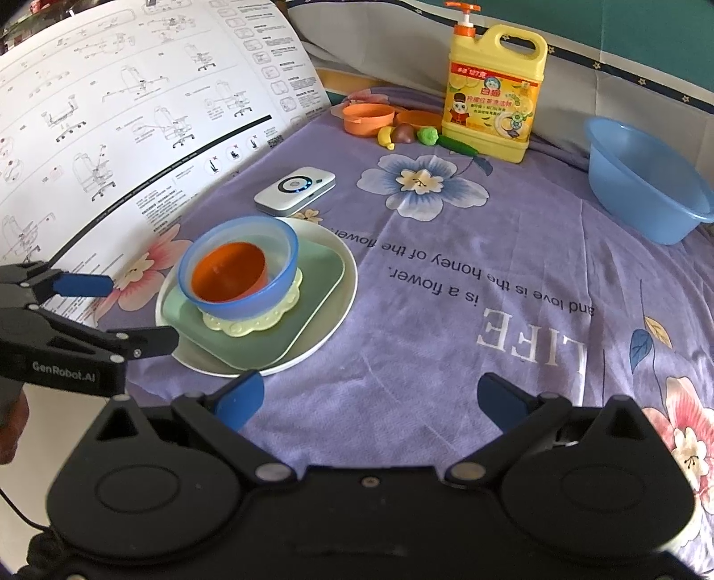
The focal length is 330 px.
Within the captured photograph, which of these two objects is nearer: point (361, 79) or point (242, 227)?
point (242, 227)

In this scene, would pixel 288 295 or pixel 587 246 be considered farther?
pixel 587 246

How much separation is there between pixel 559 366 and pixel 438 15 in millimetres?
669

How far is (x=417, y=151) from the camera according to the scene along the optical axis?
490 millimetres

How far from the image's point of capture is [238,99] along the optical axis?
493 mm

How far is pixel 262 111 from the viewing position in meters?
0.534

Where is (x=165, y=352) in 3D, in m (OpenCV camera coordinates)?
(-0.127, 0.035, 0.177)

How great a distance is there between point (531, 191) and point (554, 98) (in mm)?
250

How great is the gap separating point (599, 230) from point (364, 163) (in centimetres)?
34.9

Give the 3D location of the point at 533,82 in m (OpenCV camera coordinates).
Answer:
(0.244, -0.316, 0.372)

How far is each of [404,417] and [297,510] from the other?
0.606 ft

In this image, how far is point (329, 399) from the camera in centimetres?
22.7

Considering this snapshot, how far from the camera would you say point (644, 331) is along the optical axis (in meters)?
0.256

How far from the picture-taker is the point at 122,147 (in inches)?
13.74

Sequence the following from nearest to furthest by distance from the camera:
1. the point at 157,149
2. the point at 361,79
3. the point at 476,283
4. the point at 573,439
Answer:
1. the point at 573,439
2. the point at 476,283
3. the point at 157,149
4. the point at 361,79

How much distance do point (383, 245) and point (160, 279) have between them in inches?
9.85

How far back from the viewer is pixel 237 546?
0.036 m

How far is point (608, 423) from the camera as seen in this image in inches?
2.49

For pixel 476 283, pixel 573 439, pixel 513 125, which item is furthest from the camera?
pixel 513 125

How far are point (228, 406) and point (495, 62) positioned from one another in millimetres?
522

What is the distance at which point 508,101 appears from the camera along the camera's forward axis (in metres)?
0.409

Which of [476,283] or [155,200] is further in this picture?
[155,200]

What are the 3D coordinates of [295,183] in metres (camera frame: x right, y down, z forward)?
(-0.092, -0.142, 0.395)
